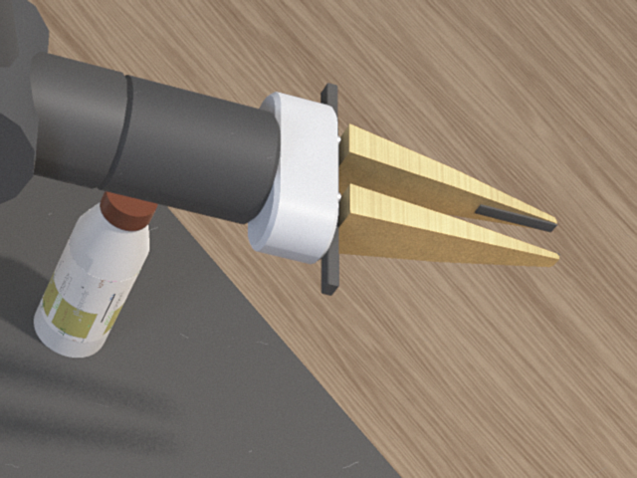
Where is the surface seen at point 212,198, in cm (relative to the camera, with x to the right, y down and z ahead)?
(-5.0, -1.9, 111.9)

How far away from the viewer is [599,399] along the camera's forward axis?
8.315 ft

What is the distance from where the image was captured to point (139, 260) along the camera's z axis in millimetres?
1344

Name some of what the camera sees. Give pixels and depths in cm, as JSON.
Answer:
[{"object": "bottle", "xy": [95, 275], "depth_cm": 134.2}]

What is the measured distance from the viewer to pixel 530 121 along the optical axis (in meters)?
2.79

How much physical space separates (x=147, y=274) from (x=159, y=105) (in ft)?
1.19

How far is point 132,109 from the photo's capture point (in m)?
1.10

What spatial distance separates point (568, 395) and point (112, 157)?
4.863 ft

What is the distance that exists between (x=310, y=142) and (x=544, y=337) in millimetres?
1453

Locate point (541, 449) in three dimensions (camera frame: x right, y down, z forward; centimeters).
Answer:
(23.0, 21.7, 245.6)

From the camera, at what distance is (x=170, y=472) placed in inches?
53.77

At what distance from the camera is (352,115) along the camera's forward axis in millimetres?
2683

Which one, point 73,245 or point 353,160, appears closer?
point 353,160

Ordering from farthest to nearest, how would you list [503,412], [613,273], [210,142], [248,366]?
[613,273], [503,412], [248,366], [210,142]

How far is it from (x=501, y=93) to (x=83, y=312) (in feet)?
4.91

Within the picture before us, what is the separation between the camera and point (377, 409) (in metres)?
2.41

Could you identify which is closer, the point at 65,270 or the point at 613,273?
the point at 65,270

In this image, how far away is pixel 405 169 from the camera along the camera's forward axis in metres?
1.16
